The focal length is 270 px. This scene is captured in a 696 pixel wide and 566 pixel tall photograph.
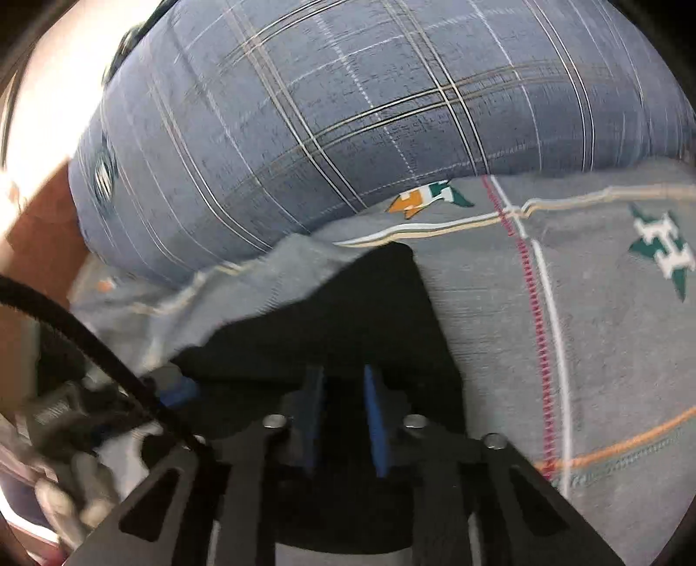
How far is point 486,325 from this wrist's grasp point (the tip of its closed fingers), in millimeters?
88

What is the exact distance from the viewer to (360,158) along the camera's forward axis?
0.259m

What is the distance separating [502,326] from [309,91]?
27.9 centimetres

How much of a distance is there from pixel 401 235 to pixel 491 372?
0.158 metres

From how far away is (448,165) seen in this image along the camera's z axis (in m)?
0.246

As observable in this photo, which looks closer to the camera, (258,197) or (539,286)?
(539,286)

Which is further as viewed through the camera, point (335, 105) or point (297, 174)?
point (297, 174)

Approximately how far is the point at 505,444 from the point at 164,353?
0.397 metres

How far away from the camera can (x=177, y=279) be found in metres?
0.439

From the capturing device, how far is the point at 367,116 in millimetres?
225

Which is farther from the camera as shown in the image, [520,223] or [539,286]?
[520,223]

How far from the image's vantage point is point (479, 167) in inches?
9.34

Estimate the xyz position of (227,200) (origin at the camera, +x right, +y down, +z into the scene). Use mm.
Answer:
(-156, -133, 315)

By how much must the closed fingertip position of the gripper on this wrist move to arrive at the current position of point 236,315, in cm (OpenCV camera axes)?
(-12.2, -1.8, 15.6)

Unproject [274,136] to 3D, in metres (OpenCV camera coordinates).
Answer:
(-0.079, -0.184, 0.254)

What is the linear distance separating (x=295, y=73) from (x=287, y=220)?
18.7cm

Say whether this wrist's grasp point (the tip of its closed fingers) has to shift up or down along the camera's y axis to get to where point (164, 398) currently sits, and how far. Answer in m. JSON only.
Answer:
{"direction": "down", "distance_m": 0.025}

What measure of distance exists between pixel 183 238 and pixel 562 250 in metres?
0.475

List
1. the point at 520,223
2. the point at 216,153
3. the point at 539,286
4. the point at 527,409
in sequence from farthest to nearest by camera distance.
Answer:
1. the point at 216,153
2. the point at 520,223
3. the point at 539,286
4. the point at 527,409

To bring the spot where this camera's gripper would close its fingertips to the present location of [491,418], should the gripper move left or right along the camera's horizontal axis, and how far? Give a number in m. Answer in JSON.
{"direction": "right", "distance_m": 0.073}

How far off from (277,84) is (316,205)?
0.158 meters

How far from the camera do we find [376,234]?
10.48 inches

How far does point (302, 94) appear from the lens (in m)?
0.219

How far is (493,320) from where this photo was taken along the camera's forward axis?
143 mm

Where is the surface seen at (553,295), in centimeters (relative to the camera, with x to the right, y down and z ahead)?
(12.9, -0.2, 12.7)

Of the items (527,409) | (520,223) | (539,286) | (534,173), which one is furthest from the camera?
(534,173)

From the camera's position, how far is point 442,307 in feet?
0.560
